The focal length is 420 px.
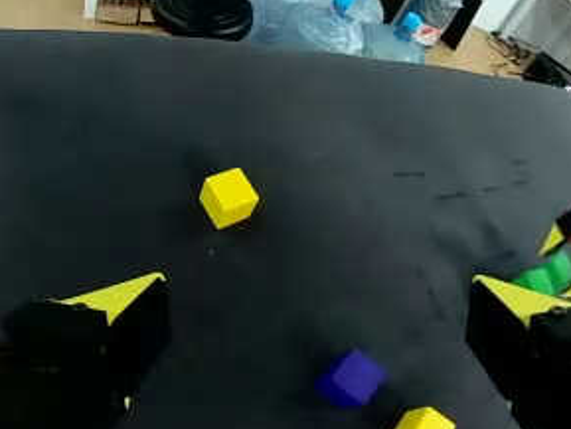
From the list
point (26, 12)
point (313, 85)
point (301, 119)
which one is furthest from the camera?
point (26, 12)

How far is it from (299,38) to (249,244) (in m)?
1.068

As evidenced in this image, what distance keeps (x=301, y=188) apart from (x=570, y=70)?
2885mm

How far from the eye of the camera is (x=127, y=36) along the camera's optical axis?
38.2 centimetres

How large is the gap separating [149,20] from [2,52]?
1.321 metres

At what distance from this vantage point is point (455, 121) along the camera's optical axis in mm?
504

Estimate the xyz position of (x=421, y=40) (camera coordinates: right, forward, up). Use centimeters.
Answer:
(72.4, 197.9, 90.5)

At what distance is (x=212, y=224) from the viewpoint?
1.035ft

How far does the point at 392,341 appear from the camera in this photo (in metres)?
0.315

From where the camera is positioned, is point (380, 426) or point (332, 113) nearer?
point (380, 426)

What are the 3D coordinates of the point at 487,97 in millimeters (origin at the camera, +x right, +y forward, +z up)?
(315, 575, 172)

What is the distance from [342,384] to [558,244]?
241mm

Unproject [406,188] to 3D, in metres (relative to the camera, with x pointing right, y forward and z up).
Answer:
(0.121, 0.407, 0.024)

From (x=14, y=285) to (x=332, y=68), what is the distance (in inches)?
15.90

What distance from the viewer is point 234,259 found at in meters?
0.308

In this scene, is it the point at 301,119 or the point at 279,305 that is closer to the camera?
the point at 279,305

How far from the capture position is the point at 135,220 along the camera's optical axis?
0.294 metres

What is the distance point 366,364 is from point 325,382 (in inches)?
1.18

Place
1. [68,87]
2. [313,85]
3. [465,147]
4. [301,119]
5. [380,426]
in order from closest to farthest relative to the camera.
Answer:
1. [380,426]
2. [68,87]
3. [301,119]
4. [313,85]
5. [465,147]

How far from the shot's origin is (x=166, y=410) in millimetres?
236

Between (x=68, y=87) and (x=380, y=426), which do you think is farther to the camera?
(x=68, y=87)

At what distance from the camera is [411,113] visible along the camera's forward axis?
47.9 cm

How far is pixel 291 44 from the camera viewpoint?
1.258 metres
